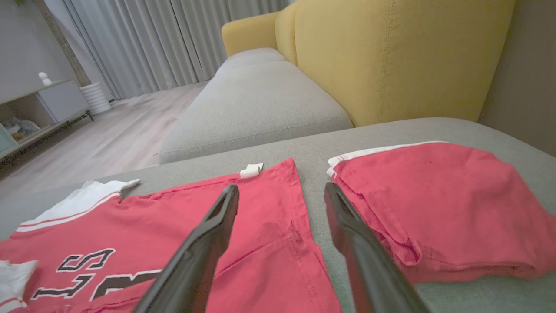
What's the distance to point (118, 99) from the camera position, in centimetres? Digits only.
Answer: 328.4
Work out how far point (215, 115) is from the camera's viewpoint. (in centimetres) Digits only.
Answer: 63.2
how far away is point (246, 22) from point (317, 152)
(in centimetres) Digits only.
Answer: 256.2
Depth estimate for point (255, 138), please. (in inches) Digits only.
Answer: 21.8
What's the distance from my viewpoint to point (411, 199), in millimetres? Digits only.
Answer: 191
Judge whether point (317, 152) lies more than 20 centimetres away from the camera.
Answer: yes
